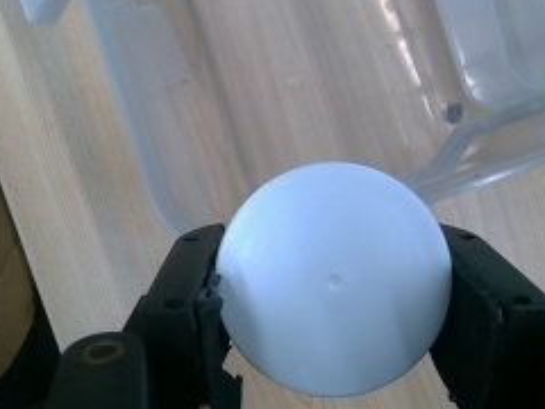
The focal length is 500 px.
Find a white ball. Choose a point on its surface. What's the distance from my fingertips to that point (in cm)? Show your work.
Where the fingertips would meet: pixel (322, 256), depth ≈ 11.2 cm
White ball: pixel (334, 255), depth ≈ 7.2 cm
Ahead = object depth - fingertip depth = 7.2 - 11.2 = -4.0 cm
Right of the fingertips ≈ -0.1 cm
Down from the fingertips ≈ -0.2 cm
Total distance = √(ahead² + right² + down²) = √((-4.0)² + (-0.1)² + (-0.2)²) = 4.0 cm
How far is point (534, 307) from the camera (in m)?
0.06
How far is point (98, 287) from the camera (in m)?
0.27
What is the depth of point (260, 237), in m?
0.07
